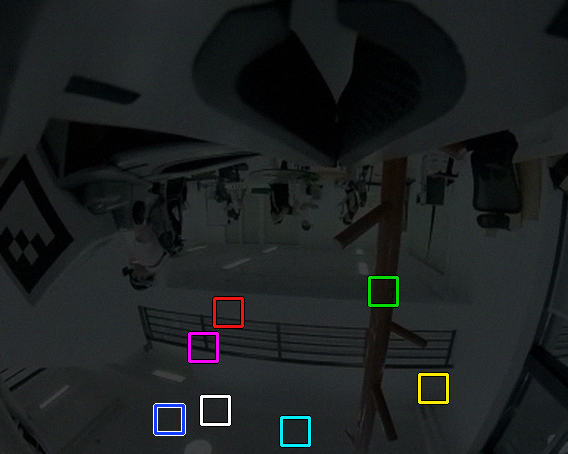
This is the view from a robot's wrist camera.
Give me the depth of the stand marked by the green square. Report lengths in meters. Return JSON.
{"result_m": 0.26}

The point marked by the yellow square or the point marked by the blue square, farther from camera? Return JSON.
{"result": "point marked by the blue square"}

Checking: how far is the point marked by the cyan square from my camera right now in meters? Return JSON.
{"result_m": 3.38}

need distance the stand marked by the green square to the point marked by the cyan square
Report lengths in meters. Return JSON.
{"result_m": 5.08}

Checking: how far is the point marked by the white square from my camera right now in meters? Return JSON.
{"result_m": 4.05}

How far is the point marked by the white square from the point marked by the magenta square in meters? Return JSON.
{"result_m": 1.62}

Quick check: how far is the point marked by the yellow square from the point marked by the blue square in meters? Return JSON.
{"result_m": 5.95}

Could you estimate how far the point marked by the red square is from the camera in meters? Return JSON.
{"result_m": 3.87}

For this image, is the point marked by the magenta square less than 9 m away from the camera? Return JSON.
{"result": true}

